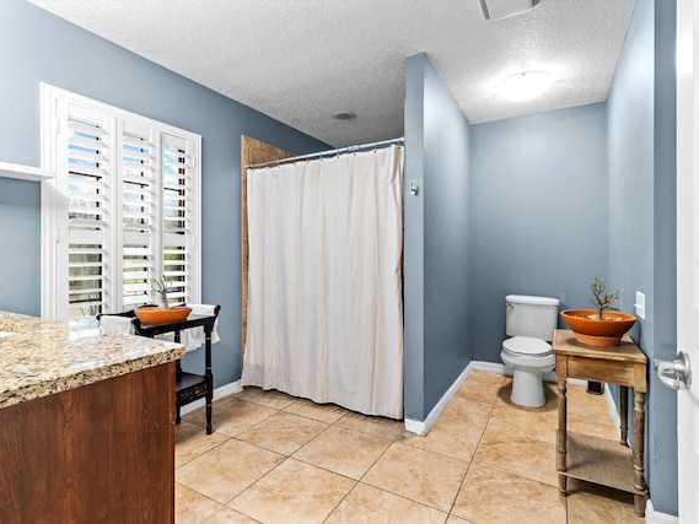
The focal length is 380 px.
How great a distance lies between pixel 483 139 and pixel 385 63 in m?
1.55

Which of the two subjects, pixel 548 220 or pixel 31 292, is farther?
pixel 548 220

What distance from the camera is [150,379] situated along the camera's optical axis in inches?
38.0

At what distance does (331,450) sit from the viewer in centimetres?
227

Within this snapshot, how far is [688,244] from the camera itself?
31.3 inches

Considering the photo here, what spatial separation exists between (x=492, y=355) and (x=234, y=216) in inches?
109

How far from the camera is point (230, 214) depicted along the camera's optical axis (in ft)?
10.3

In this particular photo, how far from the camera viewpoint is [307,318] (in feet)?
9.71

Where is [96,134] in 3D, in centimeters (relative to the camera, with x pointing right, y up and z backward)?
(-150, 76, -222)

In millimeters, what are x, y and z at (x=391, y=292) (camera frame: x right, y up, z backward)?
(289, -214, -2608)

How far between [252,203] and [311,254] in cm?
73

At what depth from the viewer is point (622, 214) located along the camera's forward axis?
2.39 m

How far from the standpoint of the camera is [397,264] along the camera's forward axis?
2583mm

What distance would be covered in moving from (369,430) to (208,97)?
2.74m

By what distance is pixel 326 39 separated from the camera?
7.50 ft

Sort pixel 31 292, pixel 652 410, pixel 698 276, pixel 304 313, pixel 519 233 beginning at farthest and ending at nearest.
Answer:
pixel 519 233, pixel 304 313, pixel 31 292, pixel 652 410, pixel 698 276

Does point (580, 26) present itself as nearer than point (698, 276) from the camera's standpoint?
No

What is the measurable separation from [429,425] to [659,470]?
1.24 metres

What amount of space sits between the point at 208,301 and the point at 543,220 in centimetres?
303

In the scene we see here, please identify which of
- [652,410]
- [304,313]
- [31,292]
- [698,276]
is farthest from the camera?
[304,313]

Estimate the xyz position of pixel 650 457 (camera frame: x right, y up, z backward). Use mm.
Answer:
(1324, -860, -1655)

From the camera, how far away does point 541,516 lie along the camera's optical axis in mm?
1703

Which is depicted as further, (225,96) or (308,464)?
(225,96)
